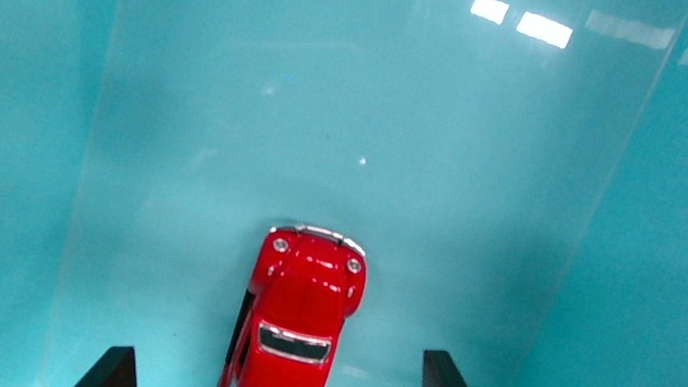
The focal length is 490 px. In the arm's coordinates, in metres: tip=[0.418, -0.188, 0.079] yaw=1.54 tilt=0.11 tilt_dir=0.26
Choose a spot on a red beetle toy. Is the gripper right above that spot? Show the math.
Red beetle toy: at (291, 334)
Going straight down, the gripper lands at: (284, 318)
Offset right in the image ~ 0.002 m
Offset up in the image ~ -0.006 m
Image right, in the arm's axes = (cos(yaw), sin(yaw)) = (cos(1.54), sin(1.54)) = (0.031, 1.000)
Image up, in the arm's axes = (-sin(yaw), cos(yaw)) = (-1.000, 0.031)
Move = offset right * image right + offset up * image up = 0.002 * (0.031, 1.000) + (-0.006) * (-1.000, 0.031) = (0.006, 0.002) m
New position = tip + move = (0.418, -0.188) + (0.006, 0.002) = (0.424, -0.186) m
Length of the move = sqrt(0.006**2 + 0.002**2) = 0.006 m
Lined up (within 0.02 m)? 0.006 < 0.02, so yes
